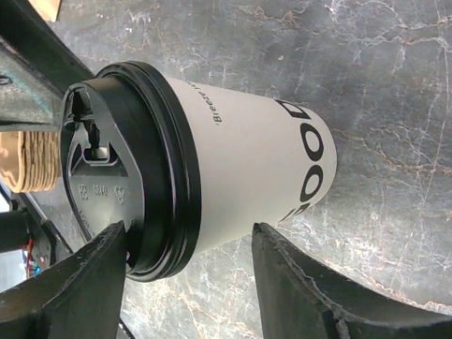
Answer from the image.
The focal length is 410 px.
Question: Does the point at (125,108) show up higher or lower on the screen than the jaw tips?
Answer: higher

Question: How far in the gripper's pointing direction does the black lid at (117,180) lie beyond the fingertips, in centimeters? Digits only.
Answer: 0.9

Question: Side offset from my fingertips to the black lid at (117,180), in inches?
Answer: left 1.0

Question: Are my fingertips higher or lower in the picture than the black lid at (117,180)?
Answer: lower

